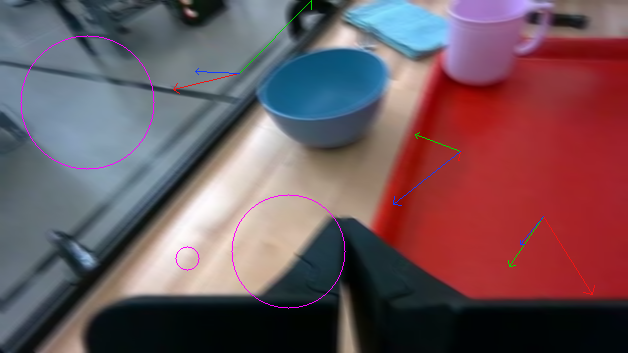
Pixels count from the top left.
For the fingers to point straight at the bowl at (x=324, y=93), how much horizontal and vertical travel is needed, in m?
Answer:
left: 0.001 metres; up: 0.017 metres
